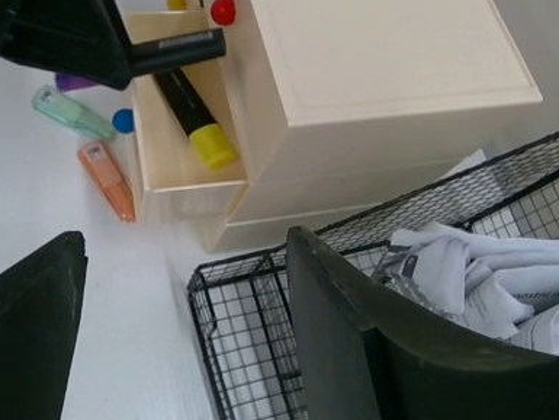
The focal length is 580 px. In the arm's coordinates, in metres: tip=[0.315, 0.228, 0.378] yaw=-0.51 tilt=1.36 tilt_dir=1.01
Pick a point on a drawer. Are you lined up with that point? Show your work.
Drawer: pixel (372, 61)
Going straight down, the gripper lands at: (106, 395)
Offset right in the image ~ 0.129 m
Offset up in the image ~ 0.160 m
Image right, in the arm's axes = (cos(yaw), sin(yaw)) = (cos(-0.51), sin(-0.51)) = (0.873, -0.488)
Image up, in the arm's axes = (-sin(yaw), cos(yaw)) = (0.488, 0.873)
Move = offset right * image right + offset up * image up = 0.129 * (0.873, -0.488) + 0.160 * (0.488, 0.873) = (0.191, 0.077) m
New position = tip + move = (0.315, 0.228) + (0.191, 0.077) = (0.506, 0.305) m
Length of the move = sqrt(0.191**2 + 0.077**2) = 0.206 m
Lined up (within 0.02 m)? 0.206 >= 0.02, so no
